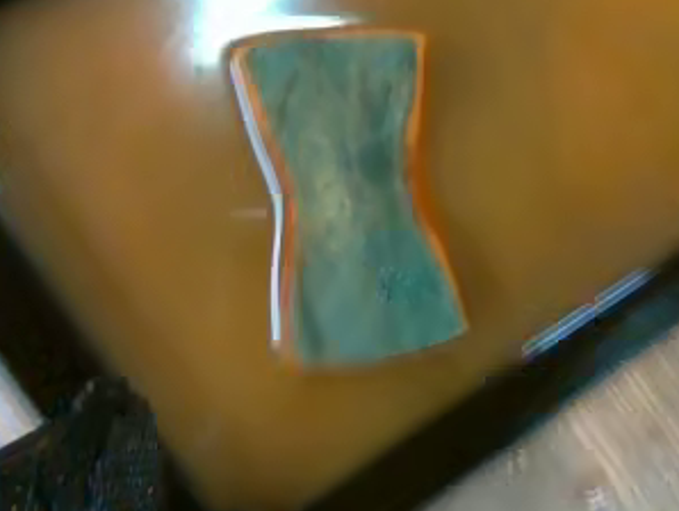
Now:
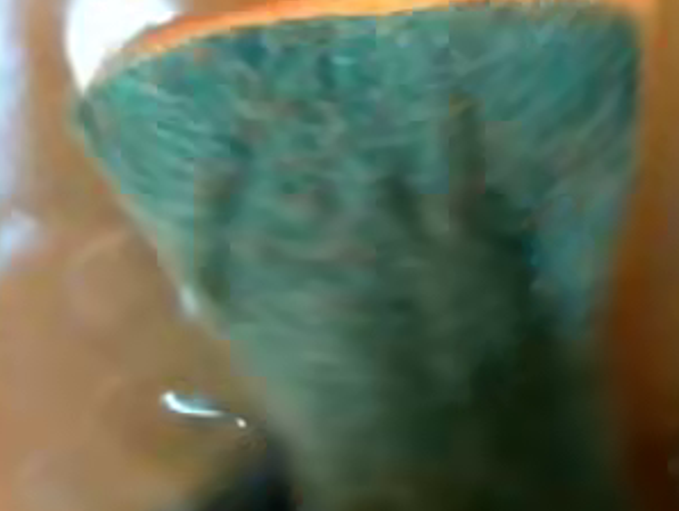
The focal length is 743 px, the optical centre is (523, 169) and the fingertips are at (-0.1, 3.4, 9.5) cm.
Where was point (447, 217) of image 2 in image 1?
[356, 97]
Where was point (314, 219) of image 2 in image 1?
[316, 94]
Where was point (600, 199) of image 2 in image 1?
[404, 96]
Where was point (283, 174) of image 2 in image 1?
[308, 80]
